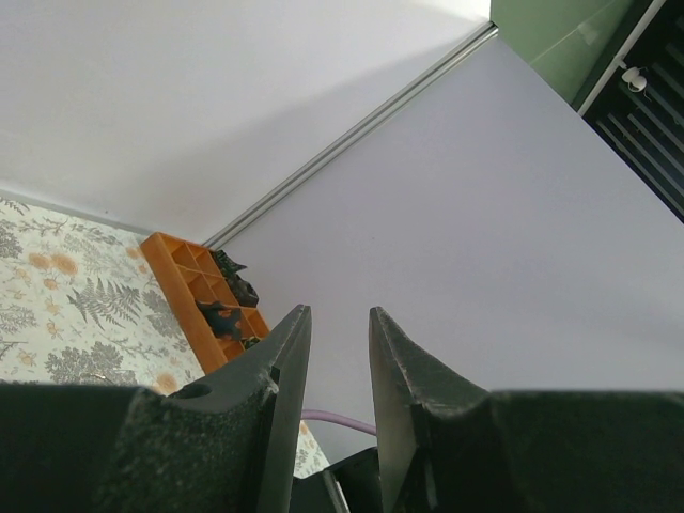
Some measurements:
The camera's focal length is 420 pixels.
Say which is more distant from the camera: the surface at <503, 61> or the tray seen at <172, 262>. The farther one is the surface at <503, 61>.
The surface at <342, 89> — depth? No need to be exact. Its depth is about 92 cm.
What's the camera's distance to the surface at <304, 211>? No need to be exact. 112 cm from the camera.
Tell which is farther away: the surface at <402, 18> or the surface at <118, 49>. I think the surface at <402, 18>.
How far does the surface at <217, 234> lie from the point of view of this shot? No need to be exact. 114 cm from the camera.
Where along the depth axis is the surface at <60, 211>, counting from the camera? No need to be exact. It's about 70 cm away.
